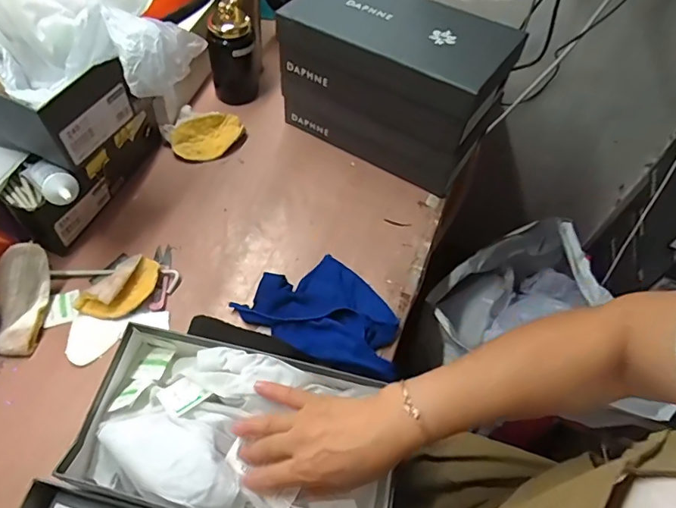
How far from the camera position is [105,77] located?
0.47 m

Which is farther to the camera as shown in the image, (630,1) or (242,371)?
(630,1)

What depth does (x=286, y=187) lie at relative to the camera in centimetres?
72.8

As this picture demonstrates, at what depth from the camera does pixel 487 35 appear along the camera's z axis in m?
0.63

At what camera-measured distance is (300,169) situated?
29.25 inches

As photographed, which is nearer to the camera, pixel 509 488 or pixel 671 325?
pixel 671 325

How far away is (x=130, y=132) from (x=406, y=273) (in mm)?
435

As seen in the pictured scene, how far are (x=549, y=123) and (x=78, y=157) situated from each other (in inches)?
33.50

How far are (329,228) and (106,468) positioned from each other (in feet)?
1.33

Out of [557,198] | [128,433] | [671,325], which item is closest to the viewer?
[671,325]

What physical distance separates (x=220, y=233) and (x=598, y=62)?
0.70 meters

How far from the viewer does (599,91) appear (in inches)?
35.33

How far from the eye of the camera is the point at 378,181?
739mm

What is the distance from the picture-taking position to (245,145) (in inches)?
29.71

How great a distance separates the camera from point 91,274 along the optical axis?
23.46 inches

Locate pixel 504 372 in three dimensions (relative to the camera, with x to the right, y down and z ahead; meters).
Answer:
(0.130, 0.094, 0.385)

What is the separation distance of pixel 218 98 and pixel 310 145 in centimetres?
19.6

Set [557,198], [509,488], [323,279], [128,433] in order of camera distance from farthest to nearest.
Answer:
[557,198] → [323,279] → [509,488] → [128,433]

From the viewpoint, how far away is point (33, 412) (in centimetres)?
50.7

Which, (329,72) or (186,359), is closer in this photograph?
(186,359)

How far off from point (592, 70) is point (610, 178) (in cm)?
28.2

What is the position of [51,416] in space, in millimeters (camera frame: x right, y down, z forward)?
(-320, 181, 505)

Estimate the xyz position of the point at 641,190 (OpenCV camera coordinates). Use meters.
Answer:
(0.608, -0.127, 1.004)
